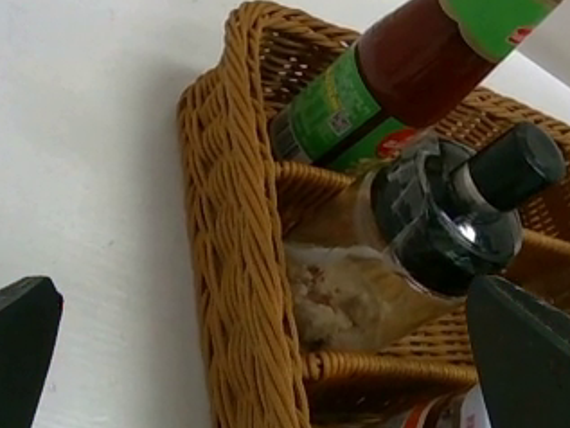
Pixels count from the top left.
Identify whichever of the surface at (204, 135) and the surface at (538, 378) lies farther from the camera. The surface at (204, 135) is the more distant one.
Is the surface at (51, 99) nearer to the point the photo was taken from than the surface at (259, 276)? no
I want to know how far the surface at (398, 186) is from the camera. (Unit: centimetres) The depth is 25.1 centimetres.
